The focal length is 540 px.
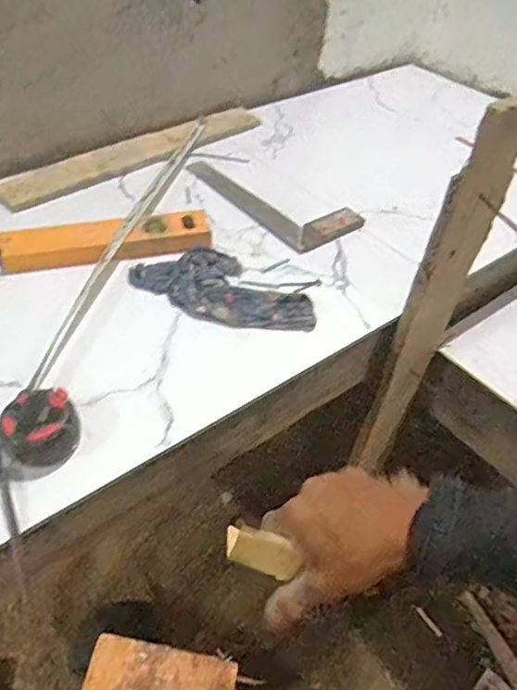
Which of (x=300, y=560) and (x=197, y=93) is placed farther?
(x=197, y=93)

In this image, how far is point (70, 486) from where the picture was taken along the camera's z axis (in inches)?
19.44

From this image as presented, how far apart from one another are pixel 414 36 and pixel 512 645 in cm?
138.3

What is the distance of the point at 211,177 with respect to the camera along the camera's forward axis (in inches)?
35.06

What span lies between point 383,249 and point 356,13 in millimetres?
684

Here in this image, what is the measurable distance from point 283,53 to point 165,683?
3.617ft

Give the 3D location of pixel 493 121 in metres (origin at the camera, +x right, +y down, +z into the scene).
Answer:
(0.221, -0.210, 0.506)

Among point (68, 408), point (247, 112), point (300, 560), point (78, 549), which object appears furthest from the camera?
point (247, 112)

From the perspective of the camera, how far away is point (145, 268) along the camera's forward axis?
2.321ft

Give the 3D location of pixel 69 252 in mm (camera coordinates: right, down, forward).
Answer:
(-243, -119, 695)

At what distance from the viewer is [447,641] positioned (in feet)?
3.926

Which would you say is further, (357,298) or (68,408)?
(357,298)

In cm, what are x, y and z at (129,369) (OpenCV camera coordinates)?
(-14.4, 2.7, 60.1)

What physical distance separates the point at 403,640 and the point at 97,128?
48.10 inches

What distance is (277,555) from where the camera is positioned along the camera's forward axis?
1.347 feet

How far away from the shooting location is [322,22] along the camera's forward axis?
109.1 cm

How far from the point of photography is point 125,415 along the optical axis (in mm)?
554

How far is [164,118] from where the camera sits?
0.987 metres

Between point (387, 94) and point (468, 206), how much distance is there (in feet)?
2.419

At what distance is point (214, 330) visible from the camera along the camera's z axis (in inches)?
25.37

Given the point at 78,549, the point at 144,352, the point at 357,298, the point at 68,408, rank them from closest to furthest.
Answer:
the point at 68,408, the point at 144,352, the point at 357,298, the point at 78,549

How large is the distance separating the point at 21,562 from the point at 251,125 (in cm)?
85.1

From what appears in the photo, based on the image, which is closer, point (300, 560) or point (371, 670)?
point (300, 560)
